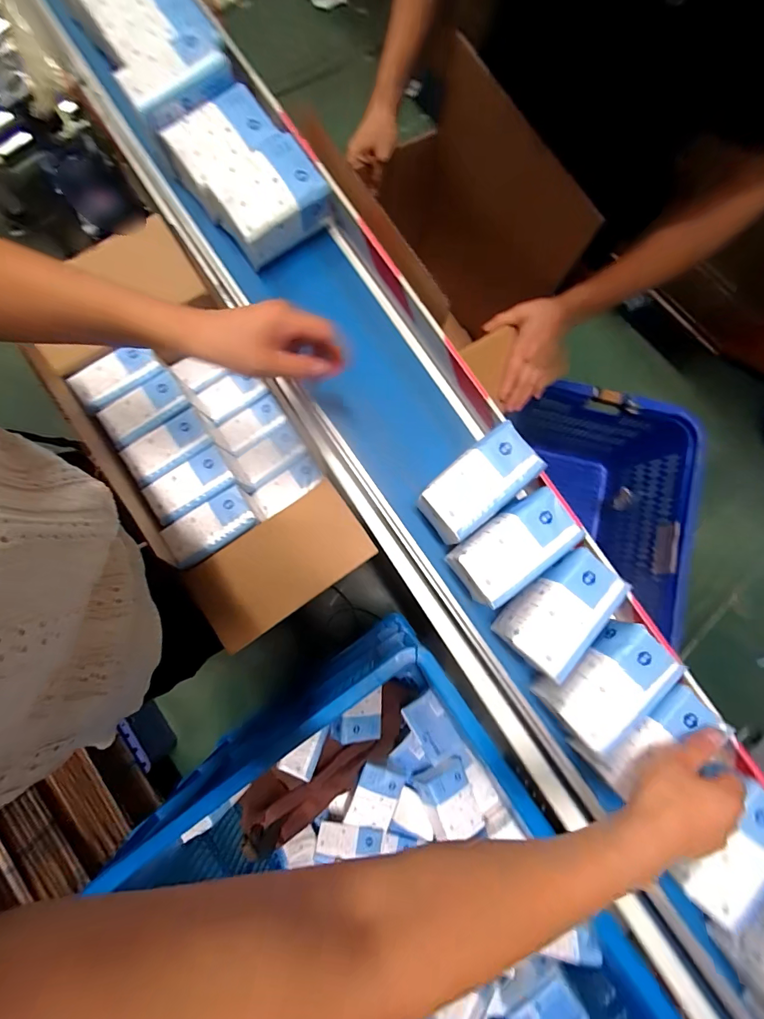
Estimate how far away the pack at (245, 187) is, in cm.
49.8
